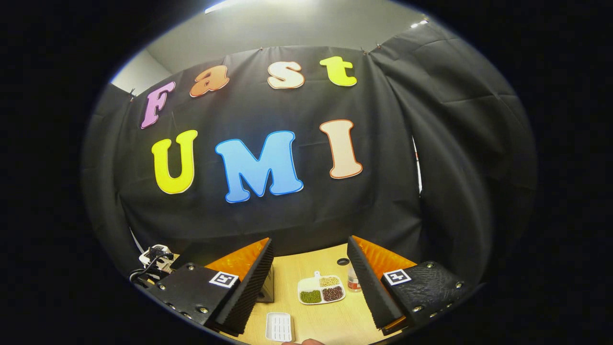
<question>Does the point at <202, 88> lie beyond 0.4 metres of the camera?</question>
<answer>yes</answer>
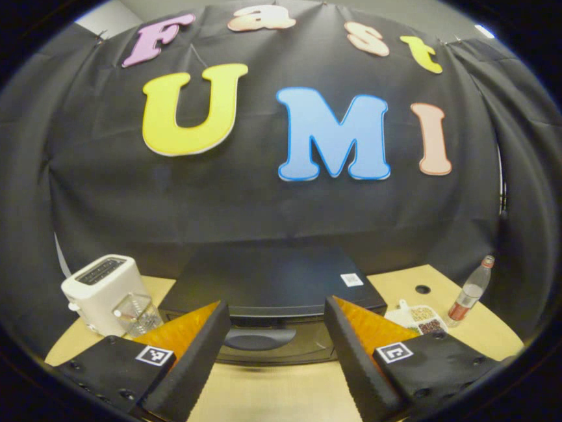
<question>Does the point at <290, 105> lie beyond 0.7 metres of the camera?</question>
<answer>no</answer>
